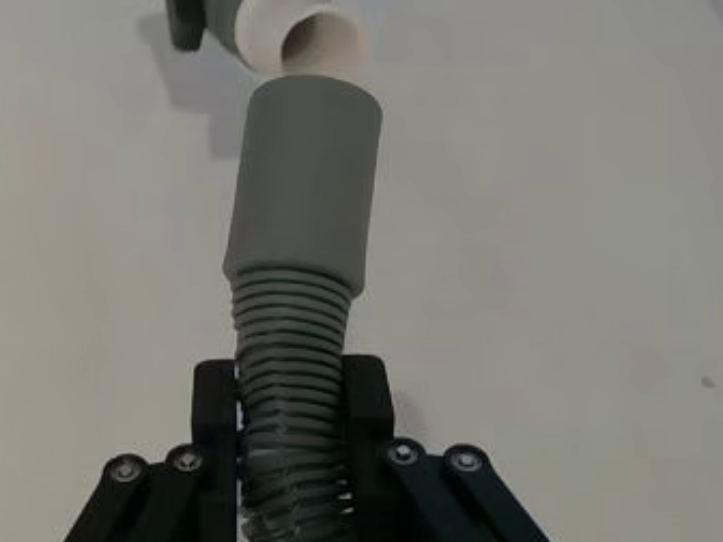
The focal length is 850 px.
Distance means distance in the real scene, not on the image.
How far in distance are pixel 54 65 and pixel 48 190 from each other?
2.95 inches

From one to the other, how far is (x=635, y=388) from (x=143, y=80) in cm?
24.6

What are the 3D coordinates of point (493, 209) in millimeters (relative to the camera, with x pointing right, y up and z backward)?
(59, 28, -395)

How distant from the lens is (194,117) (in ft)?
1.20

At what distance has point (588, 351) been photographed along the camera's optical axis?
36.0 cm

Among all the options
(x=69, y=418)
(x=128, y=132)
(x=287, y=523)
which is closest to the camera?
(x=287, y=523)

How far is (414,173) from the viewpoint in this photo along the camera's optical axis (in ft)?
1.29

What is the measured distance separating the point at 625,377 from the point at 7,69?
291mm

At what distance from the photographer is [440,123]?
41.6cm

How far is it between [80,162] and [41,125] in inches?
1.03

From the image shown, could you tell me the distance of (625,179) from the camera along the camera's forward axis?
1.387ft

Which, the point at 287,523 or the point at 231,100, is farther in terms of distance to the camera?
the point at 231,100

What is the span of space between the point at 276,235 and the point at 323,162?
1.8 cm

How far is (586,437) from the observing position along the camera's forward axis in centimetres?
32.8

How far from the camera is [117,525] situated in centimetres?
13.8

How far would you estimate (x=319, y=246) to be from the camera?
0.17m

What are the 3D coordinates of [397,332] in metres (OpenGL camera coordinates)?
(0.013, -0.024, -0.335)

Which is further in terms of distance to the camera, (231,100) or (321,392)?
(231,100)

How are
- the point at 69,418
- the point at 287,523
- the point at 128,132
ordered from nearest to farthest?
the point at 287,523 < the point at 69,418 < the point at 128,132

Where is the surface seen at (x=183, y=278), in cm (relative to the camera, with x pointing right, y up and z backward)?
(-6.6, -0.3, -31.0)

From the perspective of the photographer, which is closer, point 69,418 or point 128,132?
point 69,418

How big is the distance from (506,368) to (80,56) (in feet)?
0.75

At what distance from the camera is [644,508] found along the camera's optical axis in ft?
1.03
